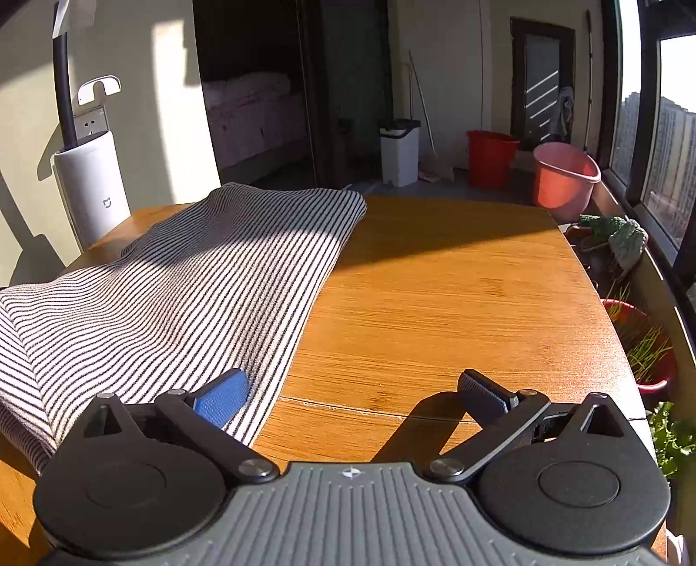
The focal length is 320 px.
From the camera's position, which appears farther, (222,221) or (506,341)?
(222,221)

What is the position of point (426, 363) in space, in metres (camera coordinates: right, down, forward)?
(0.040, 0.035, 0.166)

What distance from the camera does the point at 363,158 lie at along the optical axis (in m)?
2.04

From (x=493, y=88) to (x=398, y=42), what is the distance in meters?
0.72

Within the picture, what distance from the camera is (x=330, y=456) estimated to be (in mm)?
129

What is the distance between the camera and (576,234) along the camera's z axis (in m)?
1.25

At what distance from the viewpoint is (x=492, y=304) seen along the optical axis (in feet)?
0.65

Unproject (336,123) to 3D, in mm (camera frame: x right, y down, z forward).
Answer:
(-77, -899, 1518)

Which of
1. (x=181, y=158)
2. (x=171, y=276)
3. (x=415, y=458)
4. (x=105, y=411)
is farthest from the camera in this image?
(x=181, y=158)

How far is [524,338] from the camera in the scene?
0.17 metres

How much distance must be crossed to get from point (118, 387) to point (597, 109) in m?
2.47

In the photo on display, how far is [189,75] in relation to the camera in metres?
0.63

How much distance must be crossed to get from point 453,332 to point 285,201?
0.18 metres

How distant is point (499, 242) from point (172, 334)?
0.843ft

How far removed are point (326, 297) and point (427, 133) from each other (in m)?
2.16

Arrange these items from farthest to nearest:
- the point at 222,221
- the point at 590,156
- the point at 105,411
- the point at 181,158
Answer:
the point at 590,156 > the point at 181,158 > the point at 222,221 > the point at 105,411

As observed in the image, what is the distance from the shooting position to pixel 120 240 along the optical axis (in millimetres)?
351

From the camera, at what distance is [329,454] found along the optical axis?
0.426 feet

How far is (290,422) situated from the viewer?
0.14m

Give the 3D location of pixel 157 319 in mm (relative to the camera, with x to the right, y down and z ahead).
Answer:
(-114, 13, 167)

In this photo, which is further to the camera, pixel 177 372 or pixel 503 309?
pixel 503 309

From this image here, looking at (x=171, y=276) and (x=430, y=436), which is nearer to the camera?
(x=430, y=436)

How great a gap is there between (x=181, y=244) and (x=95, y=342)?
0.12 m
